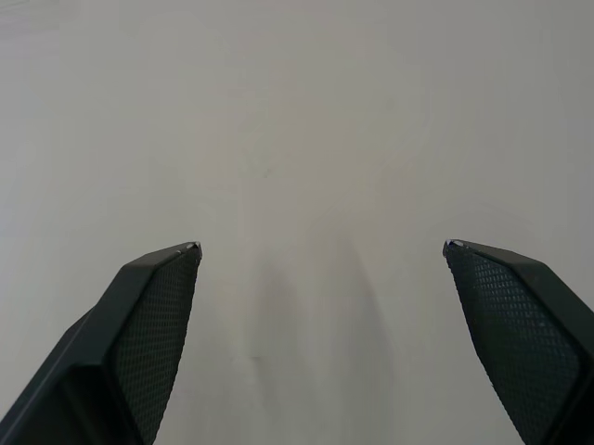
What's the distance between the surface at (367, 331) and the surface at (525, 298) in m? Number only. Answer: 0.072
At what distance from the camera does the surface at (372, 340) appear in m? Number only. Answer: 0.132
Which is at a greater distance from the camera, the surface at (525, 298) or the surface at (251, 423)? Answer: surface at (251, 423)
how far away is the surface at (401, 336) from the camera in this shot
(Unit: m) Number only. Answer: 0.130
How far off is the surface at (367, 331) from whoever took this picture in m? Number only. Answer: 0.133
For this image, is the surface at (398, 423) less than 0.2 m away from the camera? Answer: yes
